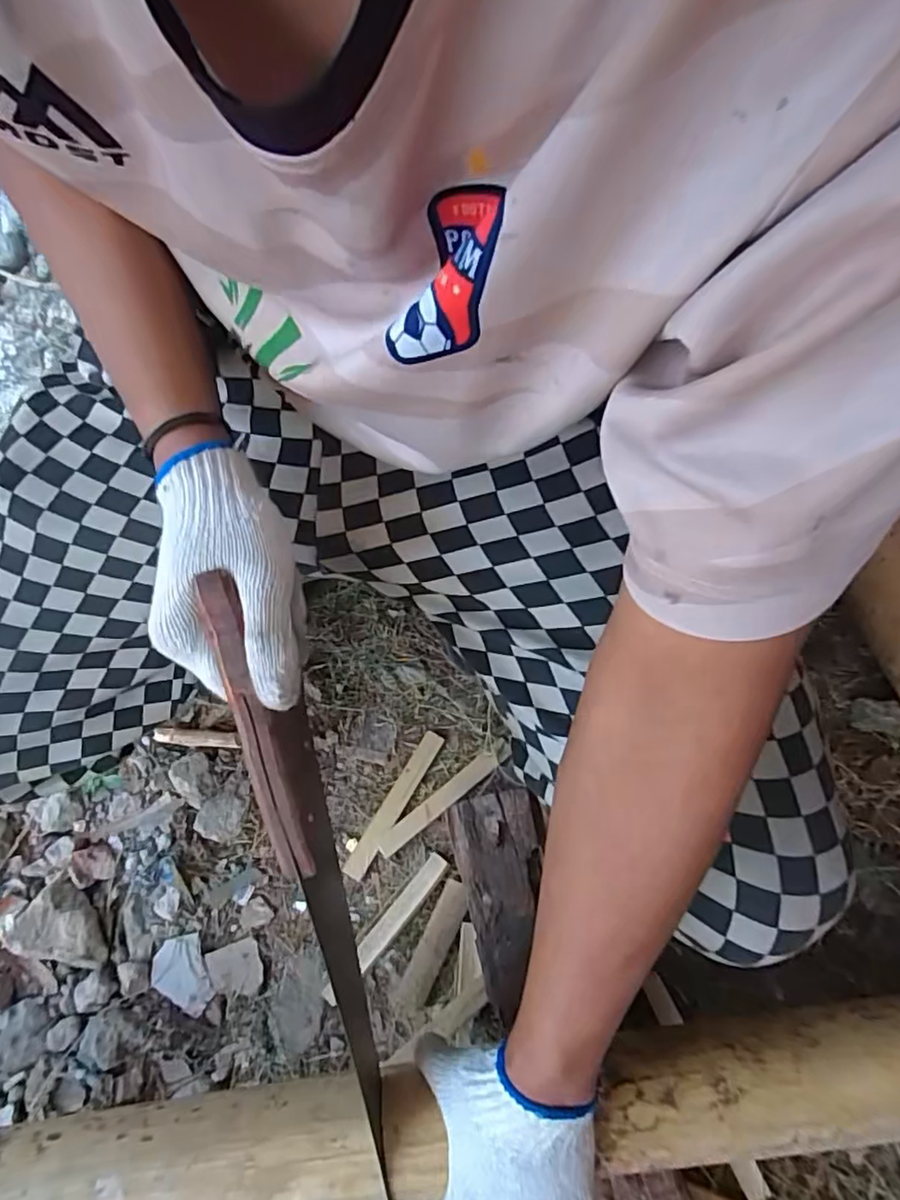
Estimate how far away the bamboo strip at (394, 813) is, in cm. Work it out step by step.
Edge pixels: (437, 734), (349, 877)
Actual span ≈ 17.3 cm
Span in the image = √((437 - 349)² + (877 - 734)²) = 168 px
Focal length ≈ 610 px
Distance = focal length × actual span / span in the image = 610 × 17.3 / 168 = 62.8 cm
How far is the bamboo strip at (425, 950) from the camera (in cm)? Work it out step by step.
Edge pixels: (461, 883), (399, 1018)
Actual span ≈ 13.9 cm
Span in the image = √((461 - 399)² + (1018 - 883)²) = 149 px
Distance = focal length × actual span / span in the image = 610 × 13.9 / 149 = 56.9 cm
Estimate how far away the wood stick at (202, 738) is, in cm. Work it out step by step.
Edge pixels: (152, 737), (238, 740)
Actual span ≈ 9.6 cm
Span in the image = √((238 - 152)² + (740 - 737)²) = 86 px
Distance = focal length × actual span / span in the image = 610 × 9.6 / 86 = 68.1 cm
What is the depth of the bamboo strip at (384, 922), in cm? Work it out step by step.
Edge pixels: (445, 859), (327, 1001)
Actual span ≈ 17.9 cm
Span in the image = √((445 - 327)² + (1001 - 859)²) = 185 px
Distance = focal length × actual span / span in the image = 610 × 17.9 / 185 = 59.0 cm
